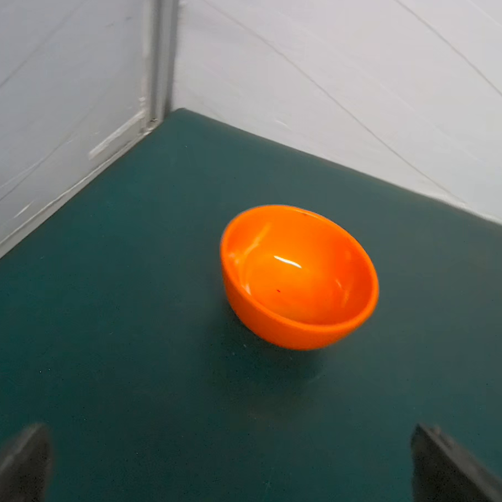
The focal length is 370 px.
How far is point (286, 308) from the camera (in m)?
0.280
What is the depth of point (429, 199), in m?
0.481
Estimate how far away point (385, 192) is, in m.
0.473
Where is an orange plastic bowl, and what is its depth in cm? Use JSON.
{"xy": [299, 270], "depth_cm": 29.8}
